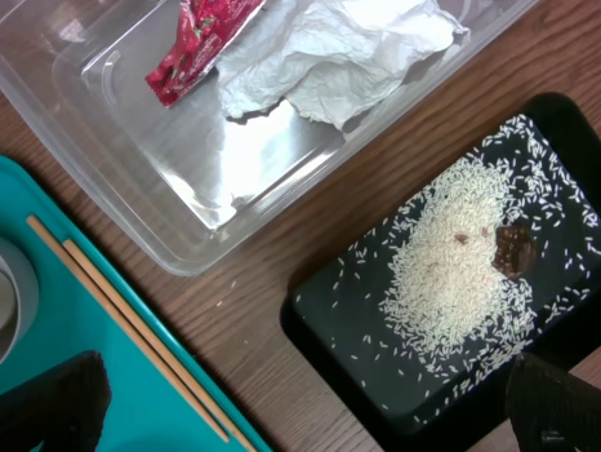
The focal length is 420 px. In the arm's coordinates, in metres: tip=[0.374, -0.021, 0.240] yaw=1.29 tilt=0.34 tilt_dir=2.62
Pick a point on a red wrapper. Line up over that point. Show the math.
Red wrapper: at (178, 76)
Where the gripper would land: (282, 235)
Error right in the picture ≈ -0.075 m
Error up in the picture ≈ 0.118 m
Picture right, in the arm's axes = (cos(yaw), sin(yaw)) = (cos(1.29), sin(1.29)) = (0.277, 0.961)
Picture up, in the arm's axes = (-sin(yaw), cos(yaw)) = (-0.961, 0.277)
Move = error right * picture right + error up * picture up = -0.075 * (0.277, 0.961) + 0.118 * (-0.961, 0.277) = (-0.134, -0.039) m
New position = tip + move = (0.374, -0.021) + (-0.134, -0.039) = (0.240, -0.060) m
Distance to move = sqrt((-0.134)^2 + (-0.039)^2) = 0.140 m
Already lined up (within 0.02 m)? 0.140 >= 0.02, so no
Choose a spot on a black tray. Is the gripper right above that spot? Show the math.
Black tray: at (581, 329)
Where the gripper would land: (282, 235)
Error right in the picture ≈ 0.252 m
Error up in the picture ≈ -0.079 m
Picture right, in the arm's axes = (cos(yaw), sin(yaw)) = (cos(1.29), sin(1.29)) = (0.277, 0.961)
Picture up, in the arm's axes = (-sin(yaw), cos(yaw)) = (-0.961, 0.277)
Move = error right * picture right + error up * picture up = 0.252 * (0.277, 0.961) + (-0.079) * (-0.961, 0.277) = (0.146, 0.220) m
New position = tip + move = (0.374, -0.021) + (0.146, 0.220) = (0.520, 0.199) m
Distance to move = sqrt(0.146^2 + 0.220^2) = 0.264 m
Lined up (within 0.02 m)? 0.264 >= 0.02, so no
